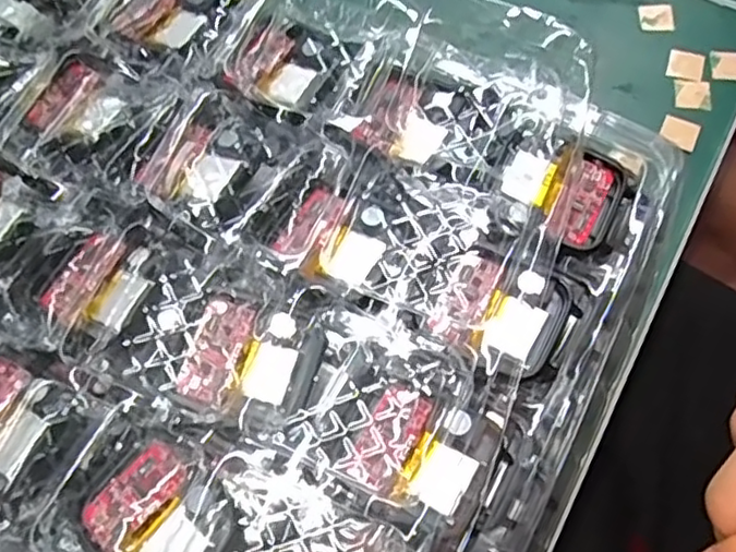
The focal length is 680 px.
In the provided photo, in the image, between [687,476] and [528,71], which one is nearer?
[528,71]

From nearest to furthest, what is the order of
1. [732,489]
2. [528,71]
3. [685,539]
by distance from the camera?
[732,489]
[528,71]
[685,539]

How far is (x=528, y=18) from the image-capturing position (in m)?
0.21

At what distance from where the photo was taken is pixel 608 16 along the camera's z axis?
1.033 ft

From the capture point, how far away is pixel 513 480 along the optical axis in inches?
7.86

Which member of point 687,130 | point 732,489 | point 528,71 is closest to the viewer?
point 732,489

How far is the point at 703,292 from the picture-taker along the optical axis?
526 mm

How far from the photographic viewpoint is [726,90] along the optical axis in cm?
29.5

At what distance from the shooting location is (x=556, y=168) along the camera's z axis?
223 millimetres

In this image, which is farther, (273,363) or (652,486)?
(652,486)

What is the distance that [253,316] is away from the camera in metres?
0.21

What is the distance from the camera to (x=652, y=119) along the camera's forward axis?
29.1cm

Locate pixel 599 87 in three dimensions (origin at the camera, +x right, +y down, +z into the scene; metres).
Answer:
(0.102, -0.083, 0.297)

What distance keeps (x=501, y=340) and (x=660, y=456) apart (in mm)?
320

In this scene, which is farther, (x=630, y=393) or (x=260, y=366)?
(x=630, y=393)

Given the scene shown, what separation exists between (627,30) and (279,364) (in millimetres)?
228

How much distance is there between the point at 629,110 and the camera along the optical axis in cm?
29.5

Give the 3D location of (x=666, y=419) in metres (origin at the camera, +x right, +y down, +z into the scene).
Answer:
(0.208, 0.100, 0.464)

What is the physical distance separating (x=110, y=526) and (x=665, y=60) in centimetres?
28.7

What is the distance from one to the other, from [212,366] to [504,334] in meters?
0.09

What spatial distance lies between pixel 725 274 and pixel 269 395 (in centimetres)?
89.1

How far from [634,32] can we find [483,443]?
0.21 meters

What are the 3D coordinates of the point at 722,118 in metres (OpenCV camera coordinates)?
(0.154, -0.069, 0.290)
